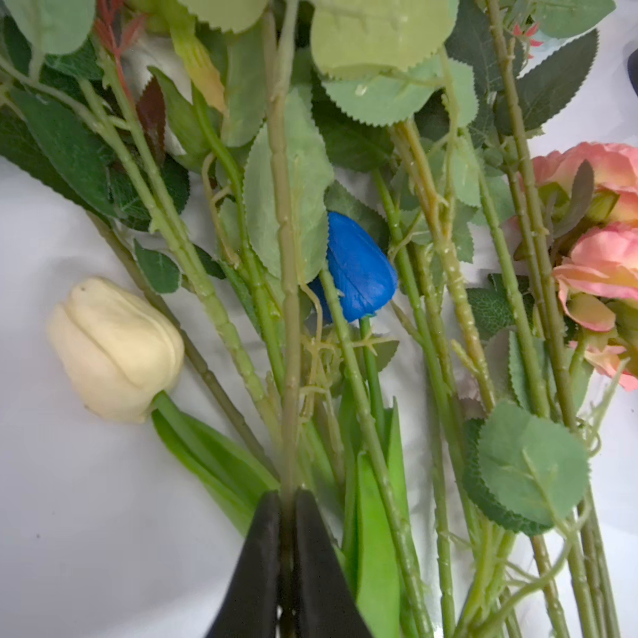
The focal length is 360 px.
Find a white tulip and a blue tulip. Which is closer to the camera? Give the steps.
White tulip: pixel (118, 346), depth ≈ 9.8 cm
Blue tulip: pixel (362, 271), depth ≈ 13.1 cm
Depths: 9.8 < 13.1
Closer: white tulip
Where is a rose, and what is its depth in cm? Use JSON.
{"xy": [631, 293], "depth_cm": 14.2}
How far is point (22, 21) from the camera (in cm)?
9.7
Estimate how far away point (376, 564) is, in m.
0.102
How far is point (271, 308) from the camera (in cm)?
12.2
